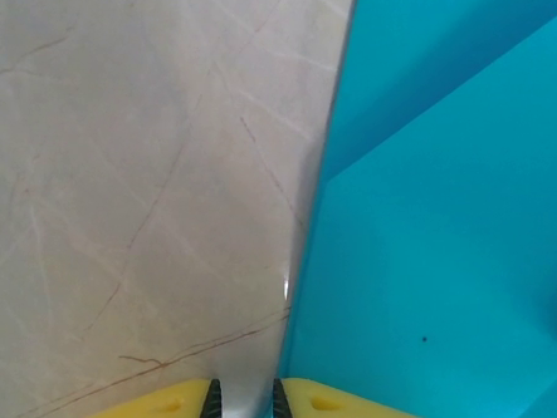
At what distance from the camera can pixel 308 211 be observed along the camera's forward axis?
8.6cm

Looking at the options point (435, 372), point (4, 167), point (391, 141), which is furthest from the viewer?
point (435, 372)

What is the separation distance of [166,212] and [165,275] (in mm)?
11

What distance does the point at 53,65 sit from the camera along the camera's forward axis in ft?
0.209

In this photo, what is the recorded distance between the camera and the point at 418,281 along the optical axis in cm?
9.7

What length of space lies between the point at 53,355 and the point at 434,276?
7.1cm

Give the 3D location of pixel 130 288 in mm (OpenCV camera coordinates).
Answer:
(-24, 13, 78)

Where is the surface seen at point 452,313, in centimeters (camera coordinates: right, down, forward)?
(3.5, 2.1, 10.3)

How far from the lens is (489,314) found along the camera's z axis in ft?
0.348

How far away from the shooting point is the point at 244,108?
76mm

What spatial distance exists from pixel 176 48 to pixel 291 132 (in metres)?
0.022

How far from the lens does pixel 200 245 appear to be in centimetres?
8.0

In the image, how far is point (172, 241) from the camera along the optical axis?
0.078 m

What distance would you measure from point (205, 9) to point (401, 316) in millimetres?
67

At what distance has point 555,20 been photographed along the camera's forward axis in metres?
0.089

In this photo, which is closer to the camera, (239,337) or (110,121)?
(110,121)

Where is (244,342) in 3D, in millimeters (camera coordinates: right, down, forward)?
(-6, 24, 90)

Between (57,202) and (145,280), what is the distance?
19 mm

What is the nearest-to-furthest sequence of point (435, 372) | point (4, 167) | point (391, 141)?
1. point (4, 167)
2. point (391, 141)
3. point (435, 372)

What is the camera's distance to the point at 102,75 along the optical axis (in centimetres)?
6.7

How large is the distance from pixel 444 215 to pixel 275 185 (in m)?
0.034

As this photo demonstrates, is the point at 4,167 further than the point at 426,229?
No
